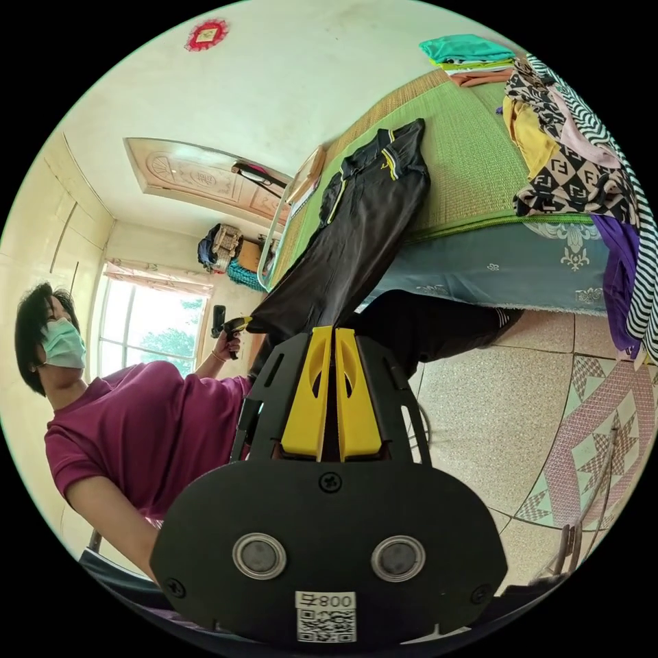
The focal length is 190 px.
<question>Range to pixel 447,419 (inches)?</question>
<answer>23 in</answer>
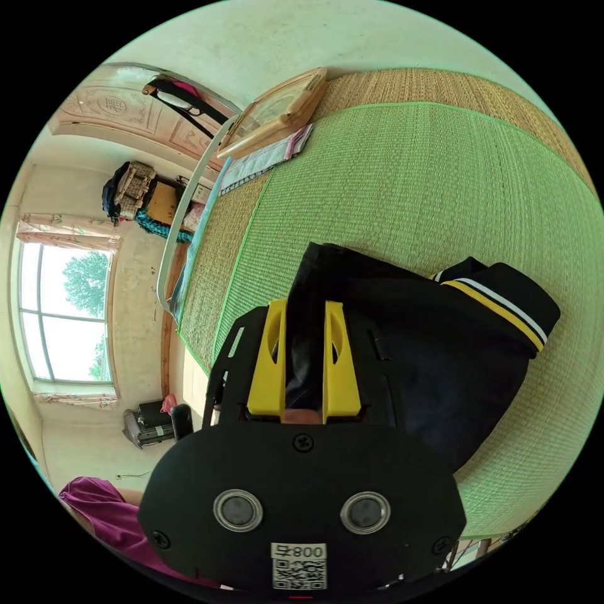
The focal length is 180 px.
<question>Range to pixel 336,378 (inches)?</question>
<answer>3 in</answer>
